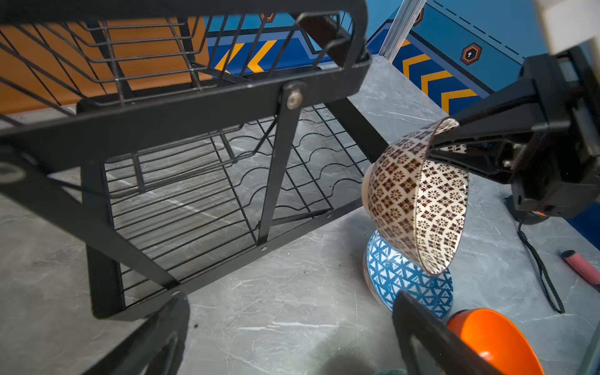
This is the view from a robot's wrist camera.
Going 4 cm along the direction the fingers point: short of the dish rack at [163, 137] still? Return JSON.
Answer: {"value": false}
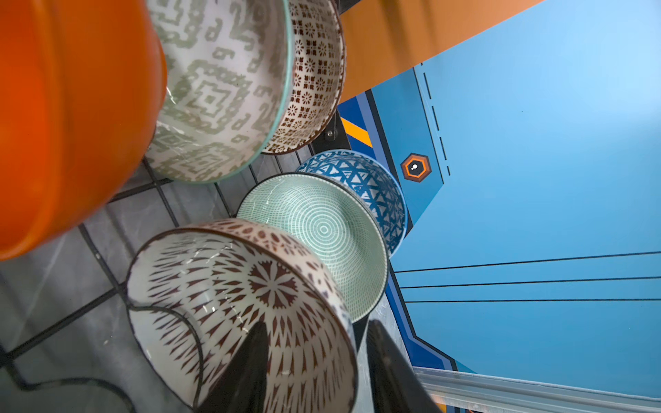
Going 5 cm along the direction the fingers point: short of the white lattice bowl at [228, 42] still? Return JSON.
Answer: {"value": true}
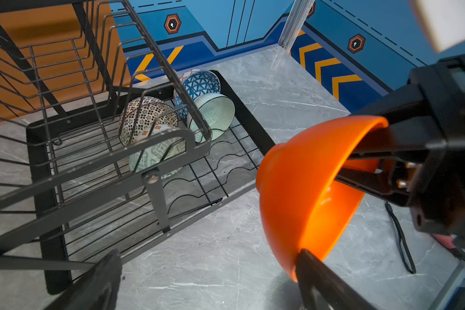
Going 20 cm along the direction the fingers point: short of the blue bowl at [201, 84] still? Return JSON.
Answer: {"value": true}
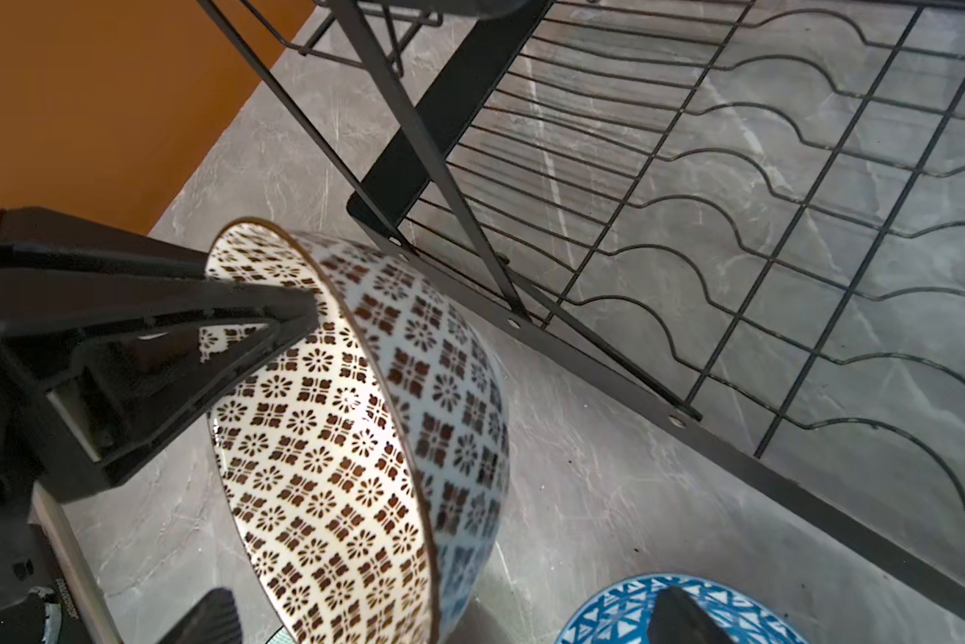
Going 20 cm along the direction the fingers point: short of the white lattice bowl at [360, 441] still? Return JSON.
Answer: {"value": false}
